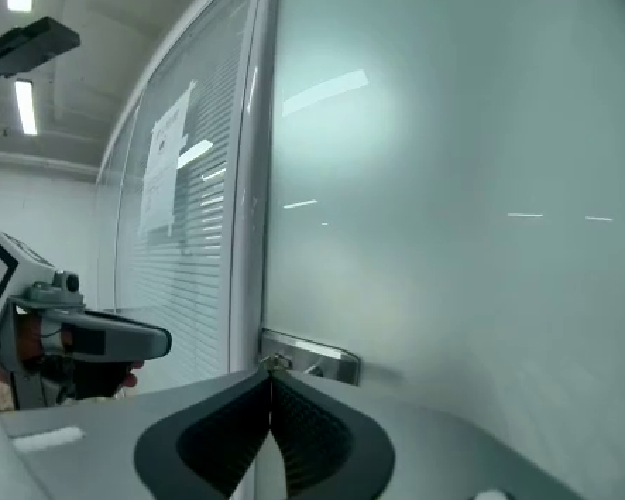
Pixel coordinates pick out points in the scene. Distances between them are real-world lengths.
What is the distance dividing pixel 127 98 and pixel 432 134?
2628 millimetres

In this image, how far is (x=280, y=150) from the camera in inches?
13.44

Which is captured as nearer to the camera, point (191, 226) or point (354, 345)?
point (354, 345)

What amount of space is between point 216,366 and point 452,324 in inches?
14.95

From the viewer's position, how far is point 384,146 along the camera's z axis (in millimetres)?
260

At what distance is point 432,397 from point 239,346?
0.28 meters

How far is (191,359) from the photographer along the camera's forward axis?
15.14 inches

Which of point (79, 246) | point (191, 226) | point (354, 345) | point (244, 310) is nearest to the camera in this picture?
point (354, 345)

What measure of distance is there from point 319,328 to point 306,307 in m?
0.04

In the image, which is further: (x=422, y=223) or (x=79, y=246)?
(x=79, y=246)

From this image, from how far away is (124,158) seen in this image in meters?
0.95

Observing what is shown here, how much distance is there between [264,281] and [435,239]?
9.83 inches

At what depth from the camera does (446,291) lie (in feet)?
0.71

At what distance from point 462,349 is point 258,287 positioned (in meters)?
0.28

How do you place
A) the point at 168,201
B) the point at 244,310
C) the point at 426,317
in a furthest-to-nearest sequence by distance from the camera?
the point at 168,201, the point at 244,310, the point at 426,317

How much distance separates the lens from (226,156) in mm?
359

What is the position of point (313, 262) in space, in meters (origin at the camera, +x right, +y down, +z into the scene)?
(0.002, 0.017, 0.299)

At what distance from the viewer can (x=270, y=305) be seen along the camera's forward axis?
1.085ft

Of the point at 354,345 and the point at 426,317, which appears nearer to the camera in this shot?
the point at 426,317

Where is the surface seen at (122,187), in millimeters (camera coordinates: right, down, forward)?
(-1038, -379, 881)

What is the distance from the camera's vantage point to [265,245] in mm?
343

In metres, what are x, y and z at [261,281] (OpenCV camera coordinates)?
(-0.080, 0.050, 0.328)

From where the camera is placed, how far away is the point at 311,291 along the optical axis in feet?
0.98
